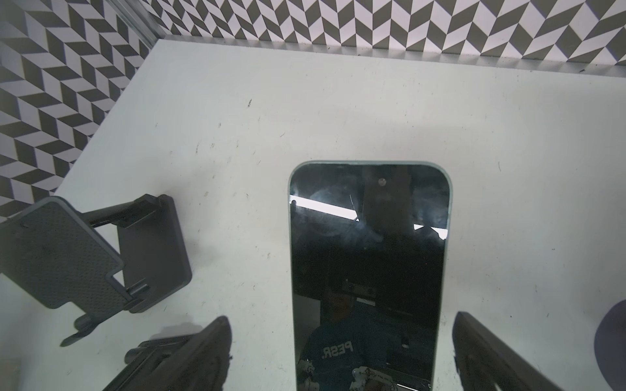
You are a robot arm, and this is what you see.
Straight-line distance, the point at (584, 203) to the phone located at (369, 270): 24.6 centimeters.
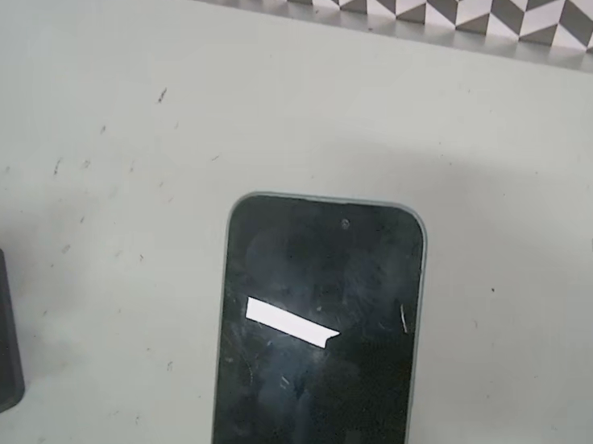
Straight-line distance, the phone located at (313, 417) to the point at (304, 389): 0.9 centimeters.
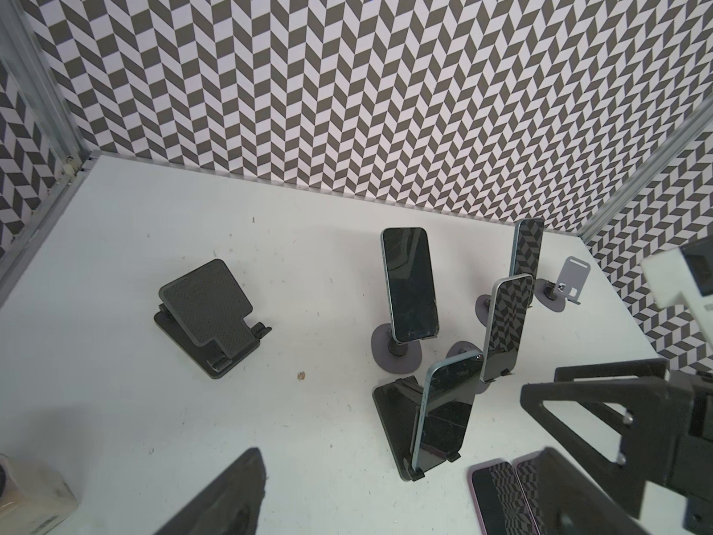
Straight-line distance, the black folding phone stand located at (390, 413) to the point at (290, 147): 49.2 centimeters.
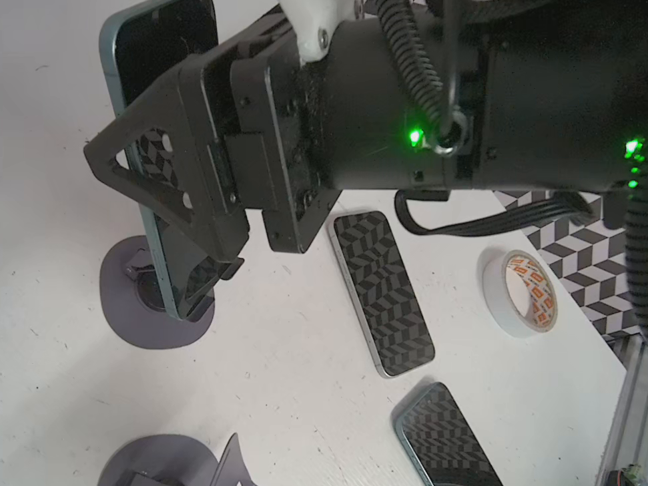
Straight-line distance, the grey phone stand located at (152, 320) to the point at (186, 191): 17.5 centimeters.
